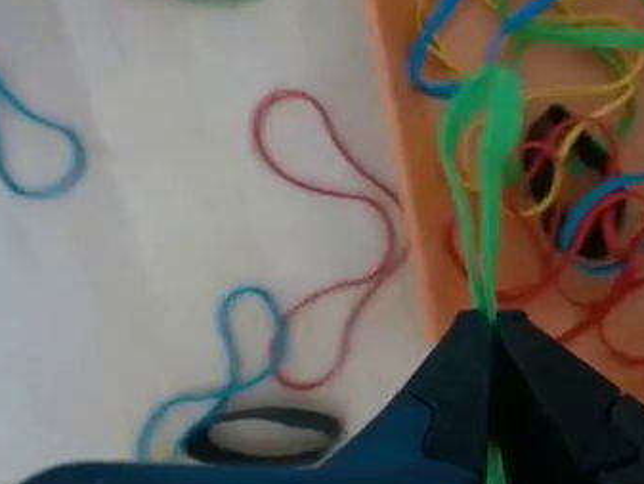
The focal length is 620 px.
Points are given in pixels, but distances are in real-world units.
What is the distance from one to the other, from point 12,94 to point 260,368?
0.509 feet

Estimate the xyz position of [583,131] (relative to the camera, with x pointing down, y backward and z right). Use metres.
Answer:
(-0.039, -0.206, 0.092)

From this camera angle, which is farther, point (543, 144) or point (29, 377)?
point (29, 377)

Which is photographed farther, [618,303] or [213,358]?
[213,358]

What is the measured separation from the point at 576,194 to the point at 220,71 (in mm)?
147

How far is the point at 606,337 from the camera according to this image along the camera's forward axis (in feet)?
0.712

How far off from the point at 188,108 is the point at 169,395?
11.7 cm

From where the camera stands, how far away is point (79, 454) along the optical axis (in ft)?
0.901

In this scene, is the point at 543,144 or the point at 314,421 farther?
the point at 314,421

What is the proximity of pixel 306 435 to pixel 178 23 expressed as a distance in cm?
17.3

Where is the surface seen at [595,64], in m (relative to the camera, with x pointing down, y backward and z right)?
(-0.066, -0.214, 0.100)

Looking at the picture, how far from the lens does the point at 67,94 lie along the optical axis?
0.273 m

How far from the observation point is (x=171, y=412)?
26.4cm

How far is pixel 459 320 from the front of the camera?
9.9 centimetres

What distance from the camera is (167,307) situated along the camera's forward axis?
26.4 centimetres

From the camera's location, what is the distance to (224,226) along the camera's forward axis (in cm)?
25.7

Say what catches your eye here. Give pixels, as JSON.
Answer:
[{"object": "green rubber band", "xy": [482, 152]}]

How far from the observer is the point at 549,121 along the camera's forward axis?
0.207m
